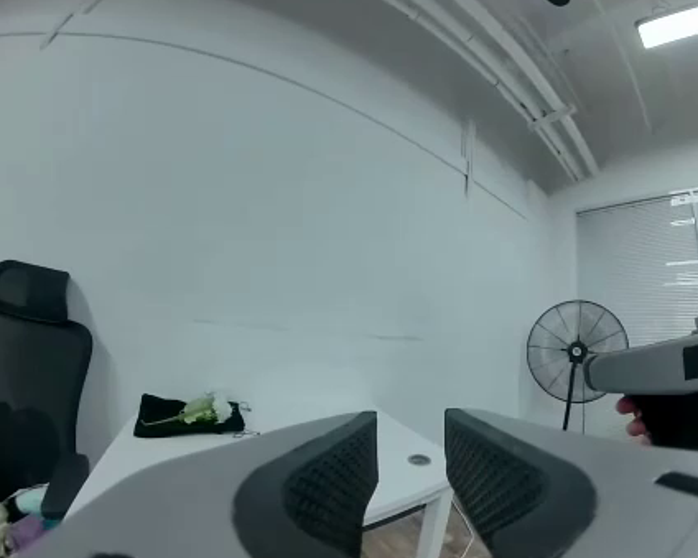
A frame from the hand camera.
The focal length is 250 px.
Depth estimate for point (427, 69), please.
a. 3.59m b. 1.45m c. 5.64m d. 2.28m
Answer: b
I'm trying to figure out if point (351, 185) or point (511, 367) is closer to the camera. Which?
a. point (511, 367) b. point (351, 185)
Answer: b
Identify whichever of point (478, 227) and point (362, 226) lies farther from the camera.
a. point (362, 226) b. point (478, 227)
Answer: b
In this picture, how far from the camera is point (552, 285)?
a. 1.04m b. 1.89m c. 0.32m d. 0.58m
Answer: b
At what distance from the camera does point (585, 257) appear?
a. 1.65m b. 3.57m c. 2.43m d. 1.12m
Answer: a
